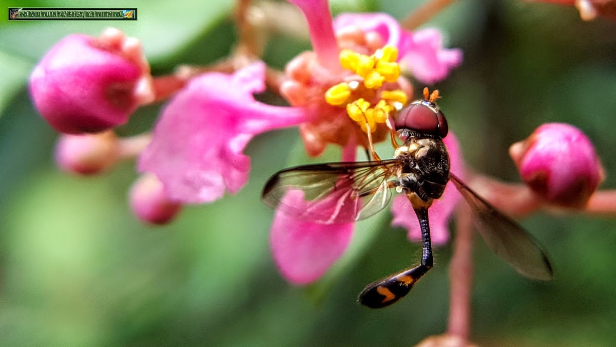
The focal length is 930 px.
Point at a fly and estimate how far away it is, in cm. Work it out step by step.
Location: (412, 182)
Opposite edges: (274, 175), (542, 249)
Size in the image = sqrt((542 - 274)^2 + (249 - 175)^2) = 278 px
Actual size ≈ 1.4 cm
Depth = focal length * actual size / size in the image = 930 * 1.4 / 278 = 4.7 cm
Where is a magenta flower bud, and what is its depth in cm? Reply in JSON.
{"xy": [91, 83], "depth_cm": 4.6}
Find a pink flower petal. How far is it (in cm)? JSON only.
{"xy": [211, 134], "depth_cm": 4.7}
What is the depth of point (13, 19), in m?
0.052
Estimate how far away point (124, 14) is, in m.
0.054
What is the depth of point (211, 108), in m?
0.046
